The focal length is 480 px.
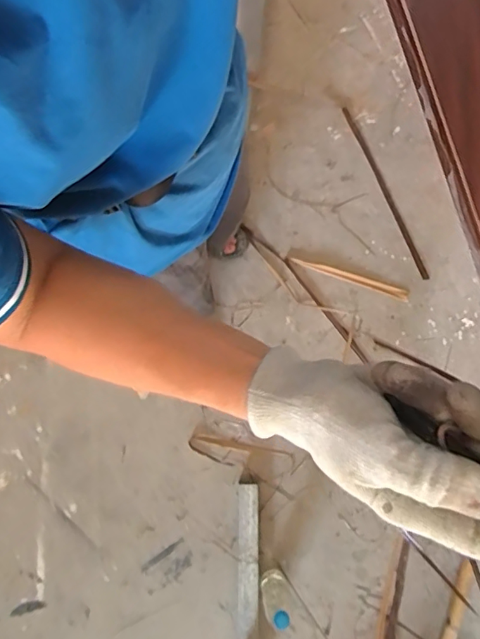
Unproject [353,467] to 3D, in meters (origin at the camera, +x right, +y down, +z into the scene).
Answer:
(0.052, 0.068, 0.219)

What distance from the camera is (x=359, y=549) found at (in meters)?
1.18

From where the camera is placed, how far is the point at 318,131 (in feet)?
4.39

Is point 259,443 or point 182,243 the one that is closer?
point 182,243

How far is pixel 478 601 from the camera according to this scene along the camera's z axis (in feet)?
3.56

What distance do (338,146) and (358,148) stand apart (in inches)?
2.24

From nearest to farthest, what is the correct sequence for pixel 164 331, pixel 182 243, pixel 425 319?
pixel 164 331 → pixel 182 243 → pixel 425 319

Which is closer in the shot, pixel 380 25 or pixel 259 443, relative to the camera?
pixel 259 443

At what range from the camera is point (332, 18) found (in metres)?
1.38

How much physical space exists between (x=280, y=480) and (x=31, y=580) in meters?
0.64

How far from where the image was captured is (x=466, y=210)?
0.603ft

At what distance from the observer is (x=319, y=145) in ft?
4.39

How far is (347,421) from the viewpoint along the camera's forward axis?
223 millimetres

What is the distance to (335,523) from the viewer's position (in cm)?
120.4

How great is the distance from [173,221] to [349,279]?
2.921 ft

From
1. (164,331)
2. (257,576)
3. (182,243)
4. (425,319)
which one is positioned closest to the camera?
(164,331)

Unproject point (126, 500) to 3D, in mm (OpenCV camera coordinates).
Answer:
(-278, 447, 1184)

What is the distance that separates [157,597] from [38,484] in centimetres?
39.7

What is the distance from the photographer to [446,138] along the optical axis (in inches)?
7.26

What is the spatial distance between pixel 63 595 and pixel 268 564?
48.8 cm

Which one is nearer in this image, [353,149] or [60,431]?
[60,431]

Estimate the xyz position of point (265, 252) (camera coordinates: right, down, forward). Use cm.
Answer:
(6.7, -18.1, 129.1)

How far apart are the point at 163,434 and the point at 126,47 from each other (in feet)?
3.58
